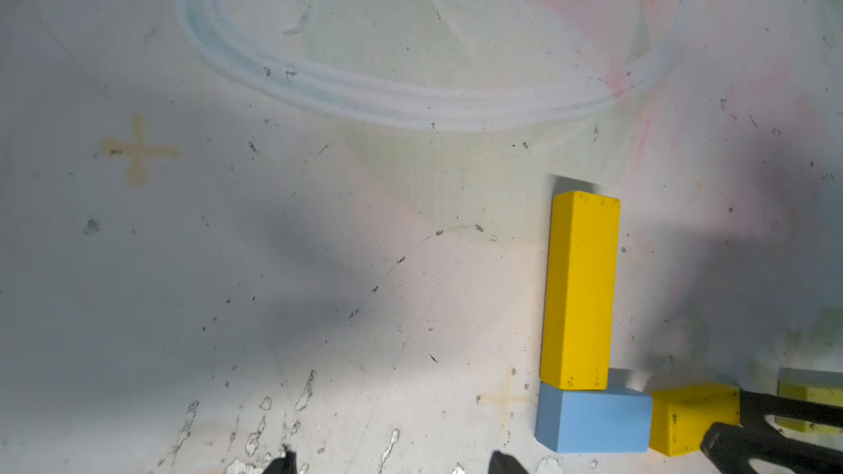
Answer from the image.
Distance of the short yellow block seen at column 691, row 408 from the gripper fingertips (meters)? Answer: 0.183 m.
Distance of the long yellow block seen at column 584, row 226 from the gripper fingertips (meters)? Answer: 0.132 m.
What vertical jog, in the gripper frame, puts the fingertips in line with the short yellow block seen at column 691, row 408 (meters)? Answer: 0.054 m down.
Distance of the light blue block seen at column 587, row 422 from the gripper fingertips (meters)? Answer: 0.115 m.
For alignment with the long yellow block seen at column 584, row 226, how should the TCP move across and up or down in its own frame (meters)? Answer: 0.092 m right and 0.035 m up.
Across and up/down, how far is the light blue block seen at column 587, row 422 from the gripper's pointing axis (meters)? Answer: 0.094 m right and 0.045 m down.
